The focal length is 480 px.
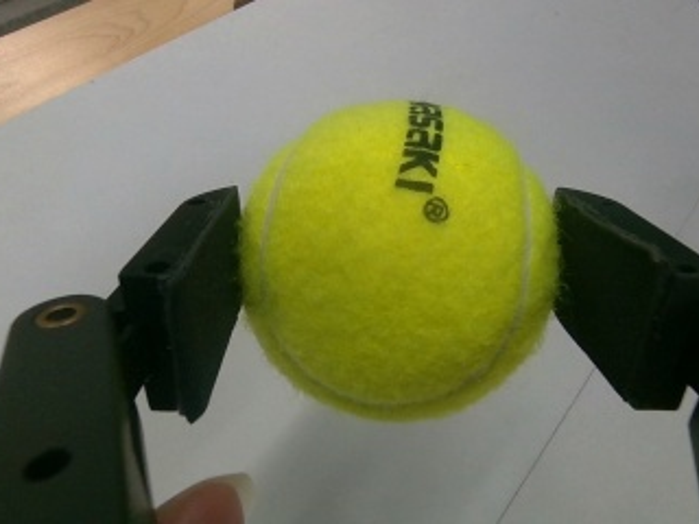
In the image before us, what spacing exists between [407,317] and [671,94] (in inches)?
12.88

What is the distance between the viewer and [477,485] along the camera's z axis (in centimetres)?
17.6

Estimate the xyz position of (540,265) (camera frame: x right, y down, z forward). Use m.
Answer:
(0.038, 0.001, 0.094)

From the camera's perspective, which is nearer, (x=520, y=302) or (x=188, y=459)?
(x=520, y=302)

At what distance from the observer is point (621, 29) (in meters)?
0.345

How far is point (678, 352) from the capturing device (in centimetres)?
7.8

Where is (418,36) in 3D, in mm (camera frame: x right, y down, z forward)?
(47, -152, 317)

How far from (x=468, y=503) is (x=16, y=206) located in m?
0.238

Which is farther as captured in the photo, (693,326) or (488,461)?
(488,461)

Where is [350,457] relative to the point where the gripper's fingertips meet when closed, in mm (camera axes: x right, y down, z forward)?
(-8, 78, 70)

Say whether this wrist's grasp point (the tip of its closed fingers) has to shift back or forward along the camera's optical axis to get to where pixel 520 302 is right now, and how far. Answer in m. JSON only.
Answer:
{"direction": "back", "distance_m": 0.017}

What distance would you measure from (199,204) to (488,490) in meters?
0.148

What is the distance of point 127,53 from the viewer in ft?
1.059

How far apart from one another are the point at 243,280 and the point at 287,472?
10.1 centimetres

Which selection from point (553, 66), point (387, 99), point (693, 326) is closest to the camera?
point (693, 326)

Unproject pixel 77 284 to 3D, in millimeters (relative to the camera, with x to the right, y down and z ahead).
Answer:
(-117, 10, 208)

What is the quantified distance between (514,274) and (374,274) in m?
0.027

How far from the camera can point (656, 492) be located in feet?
0.588

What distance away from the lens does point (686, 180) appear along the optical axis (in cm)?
26.9

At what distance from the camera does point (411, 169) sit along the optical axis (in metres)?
0.089

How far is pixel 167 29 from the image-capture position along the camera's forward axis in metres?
0.339

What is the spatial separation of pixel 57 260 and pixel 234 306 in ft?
0.494

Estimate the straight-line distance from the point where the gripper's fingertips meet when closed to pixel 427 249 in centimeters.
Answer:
2.2

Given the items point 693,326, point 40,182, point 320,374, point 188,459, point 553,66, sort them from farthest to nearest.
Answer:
point 553,66 → point 40,182 → point 188,459 → point 320,374 → point 693,326

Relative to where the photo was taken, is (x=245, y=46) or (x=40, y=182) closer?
(x=40, y=182)

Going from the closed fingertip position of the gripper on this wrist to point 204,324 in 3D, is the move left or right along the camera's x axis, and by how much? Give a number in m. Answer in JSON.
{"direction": "left", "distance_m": 0.035}

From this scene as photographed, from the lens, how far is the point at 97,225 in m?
0.223
